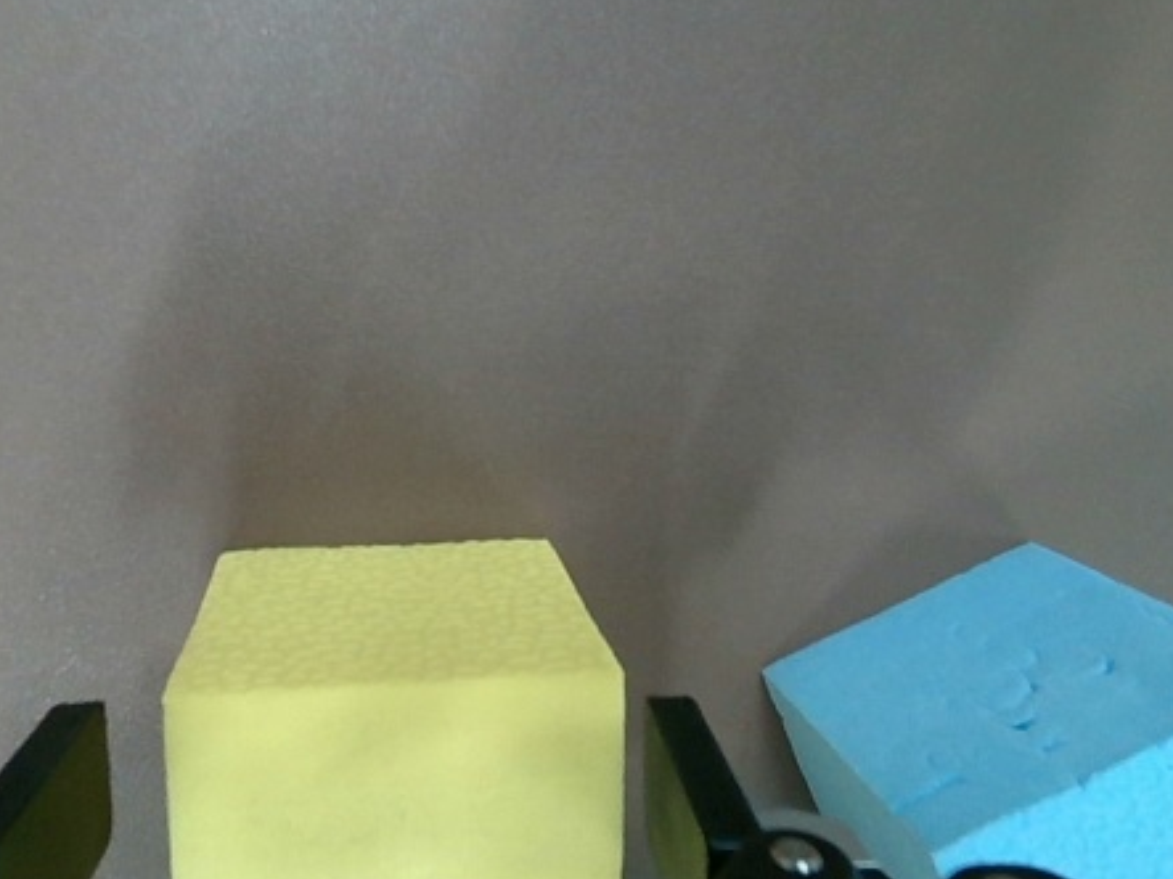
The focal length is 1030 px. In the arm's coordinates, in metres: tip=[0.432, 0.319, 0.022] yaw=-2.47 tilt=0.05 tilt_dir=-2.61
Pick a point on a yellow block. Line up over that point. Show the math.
Yellow block: at (398, 758)
Going straight down, the gripper lands at: (375, 726)
Error right in the image ≈ 0.004 m
Error up in the image ≈ 0.013 m (measured in the arm's xy plane; from this camera angle, the point appears below the landing spot)
Image right, in the arm's axes = (cos(yaw), sin(yaw)) = (cos(-2.47), sin(-2.47)) = (-0.783, -0.622)
Image up, in the arm's axes = (-sin(yaw), cos(yaw)) = (0.622, -0.783)
Move = error right · image right + error up · image up = 0.004 · (-0.783, -0.622) + 0.013 · (0.622, -0.783) = (0.005, -0.013) m
Target = tip + move = (0.432, 0.319) + (0.005, -0.013) = (0.437, 0.306) m
Distance to move = √(0.005² + (-0.013)²) = 0.014 m
Lined up before the move (within 0.02 m)? 0.014 < 0.02, so yes
